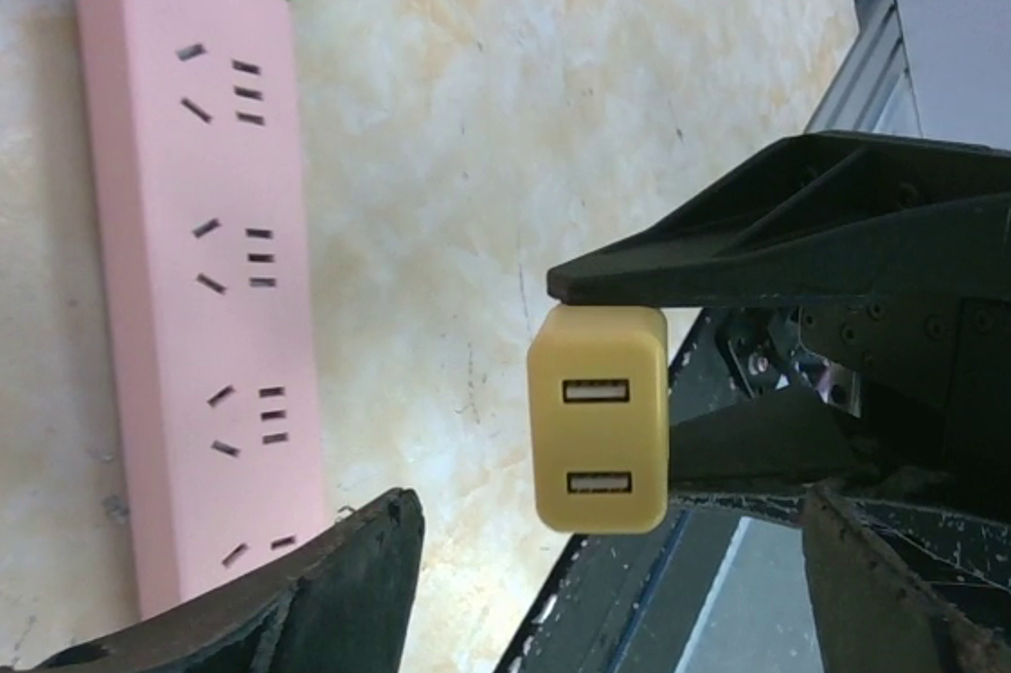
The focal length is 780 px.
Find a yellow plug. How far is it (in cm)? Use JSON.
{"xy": [599, 425], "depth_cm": 14.5}
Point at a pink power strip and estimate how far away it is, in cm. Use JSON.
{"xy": [186, 35], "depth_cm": 18.6}
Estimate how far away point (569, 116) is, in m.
0.342
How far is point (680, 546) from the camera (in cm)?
43.2
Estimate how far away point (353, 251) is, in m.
0.260
